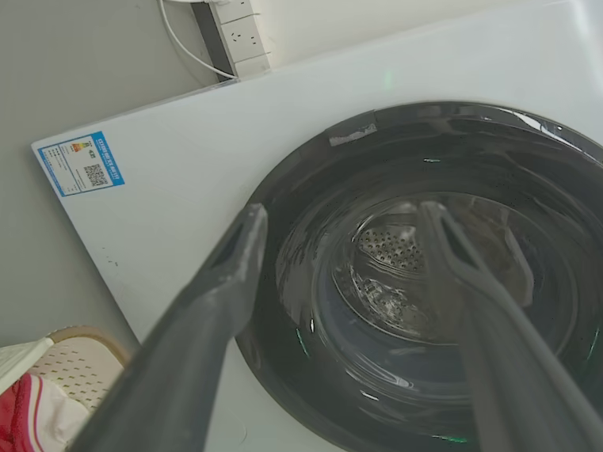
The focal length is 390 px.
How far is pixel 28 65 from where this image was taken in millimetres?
559

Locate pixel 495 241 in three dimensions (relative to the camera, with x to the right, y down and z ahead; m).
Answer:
(0.207, 0.017, 0.398)

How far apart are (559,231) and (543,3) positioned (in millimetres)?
211

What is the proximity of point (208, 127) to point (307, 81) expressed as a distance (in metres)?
0.13

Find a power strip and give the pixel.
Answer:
(242, 25)

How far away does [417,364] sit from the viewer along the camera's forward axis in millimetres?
533

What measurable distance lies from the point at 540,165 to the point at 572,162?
26mm

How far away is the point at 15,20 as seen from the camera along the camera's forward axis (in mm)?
548

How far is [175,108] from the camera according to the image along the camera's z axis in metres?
0.45

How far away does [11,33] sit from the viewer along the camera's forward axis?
0.54m

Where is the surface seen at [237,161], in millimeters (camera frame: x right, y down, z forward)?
(-71, -73, 447)

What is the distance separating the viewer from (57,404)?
49.0 centimetres

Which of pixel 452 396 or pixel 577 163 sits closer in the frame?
pixel 577 163

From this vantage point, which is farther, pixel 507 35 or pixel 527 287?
pixel 527 287

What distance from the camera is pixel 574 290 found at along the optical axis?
38.5cm

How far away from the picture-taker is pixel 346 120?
0.38 m

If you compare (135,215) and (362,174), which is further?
(135,215)

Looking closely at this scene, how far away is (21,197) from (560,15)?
637 millimetres
